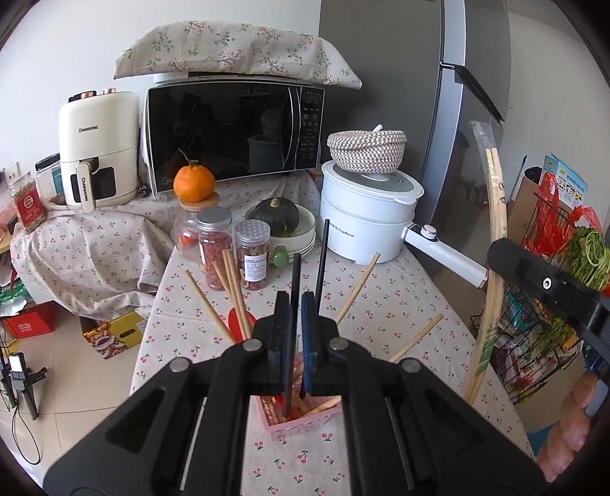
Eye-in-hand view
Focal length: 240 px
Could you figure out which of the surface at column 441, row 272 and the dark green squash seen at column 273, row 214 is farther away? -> surface at column 441, row 272
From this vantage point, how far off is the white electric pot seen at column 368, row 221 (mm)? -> 440
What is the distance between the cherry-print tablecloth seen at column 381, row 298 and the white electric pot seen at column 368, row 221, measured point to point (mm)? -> 153
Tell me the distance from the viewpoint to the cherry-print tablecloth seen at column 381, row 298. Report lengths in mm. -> 432
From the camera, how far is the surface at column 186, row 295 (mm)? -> 390
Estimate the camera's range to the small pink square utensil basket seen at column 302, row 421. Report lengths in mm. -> 161
